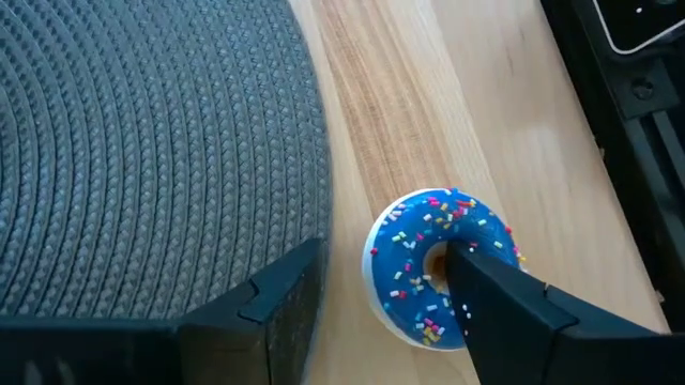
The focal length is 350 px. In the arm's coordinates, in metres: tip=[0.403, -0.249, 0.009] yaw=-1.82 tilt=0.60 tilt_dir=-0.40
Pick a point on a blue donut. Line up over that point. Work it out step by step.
Blue donut: pixel (439, 262)
Going straight down, the gripper lands at: (377, 256)
Offset right in the picture ≈ 0.016 m
Offset up in the picture ≈ -0.003 m
Picture right, in the arm's axes = (cos(yaw), sin(yaw)) = (cos(-1.82), sin(-1.82)) = (-0.247, -0.969)
Picture up, in the arm's axes = (-sin(yaw), cos(yaw)) = (0.969, -0.247)
Move = offset right · picture right + offset up · picture up = 0.016 · (-0.247, -0.969) + (-0.003) · (0.969, -0.247) = (-0.007, -0.015) m
Goal = tip + move = (0.403, -0.249) + (-0.007, -0.015) = (0.396, -0.264) m
Length of the move = √((-0.007)² + (-0.015)²) = 0.017 m
Already lined up (within 0.02 m)? 0.017 < 0.02, so yes
